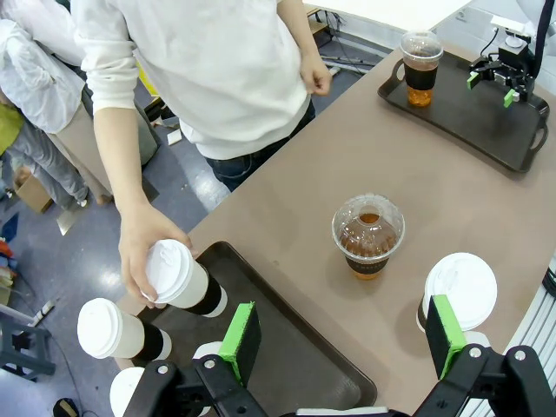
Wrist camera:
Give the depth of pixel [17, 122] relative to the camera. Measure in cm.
That's 140.0 centimetres.

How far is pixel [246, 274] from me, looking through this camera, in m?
Depth: 0.549 metres.

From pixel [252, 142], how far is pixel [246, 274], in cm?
About 33.6 centimetres.

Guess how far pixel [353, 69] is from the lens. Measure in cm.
220.9 centimetres, roughly.

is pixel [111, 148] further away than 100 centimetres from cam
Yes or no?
No

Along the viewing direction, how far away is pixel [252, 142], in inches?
The depth is 29.2 inches.

